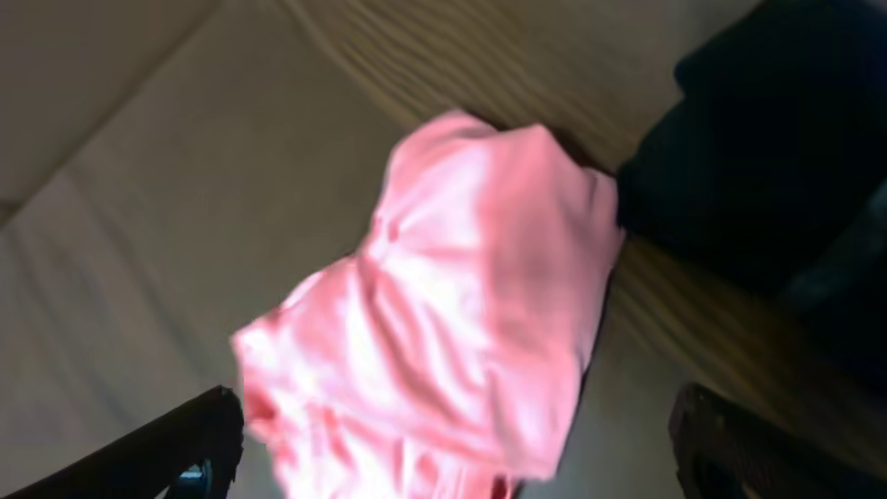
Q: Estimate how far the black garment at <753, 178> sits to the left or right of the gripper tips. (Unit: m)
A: 0.139 m to the right
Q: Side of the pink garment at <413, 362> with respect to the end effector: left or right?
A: Left
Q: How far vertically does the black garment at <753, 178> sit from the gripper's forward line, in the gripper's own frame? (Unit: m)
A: 0.013 m up
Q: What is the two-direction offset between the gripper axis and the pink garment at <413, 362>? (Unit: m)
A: 0.014 m to the left / 0.065 m down
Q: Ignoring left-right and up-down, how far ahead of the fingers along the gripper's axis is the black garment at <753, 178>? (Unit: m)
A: 0.125 m
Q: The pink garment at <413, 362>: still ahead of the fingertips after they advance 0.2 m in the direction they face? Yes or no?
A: No
